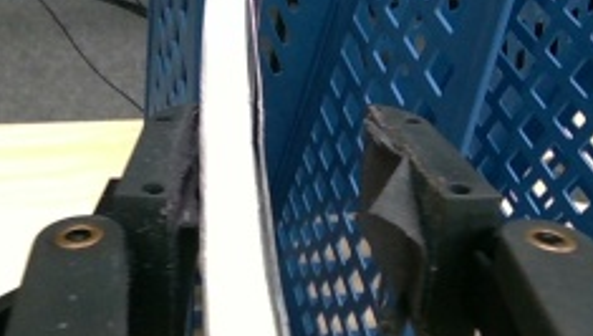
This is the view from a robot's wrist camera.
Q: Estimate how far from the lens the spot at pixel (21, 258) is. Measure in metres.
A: That's 0.327 m.
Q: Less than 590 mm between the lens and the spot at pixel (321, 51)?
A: yes
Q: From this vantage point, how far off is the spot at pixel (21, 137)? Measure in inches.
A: 15.0 in from the camera.
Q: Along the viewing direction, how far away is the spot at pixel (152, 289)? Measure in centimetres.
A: I'd say 7.5 cm.
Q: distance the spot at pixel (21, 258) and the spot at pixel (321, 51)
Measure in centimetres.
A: About 22.4 cm apart.
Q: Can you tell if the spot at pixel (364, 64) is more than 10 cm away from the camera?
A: yes
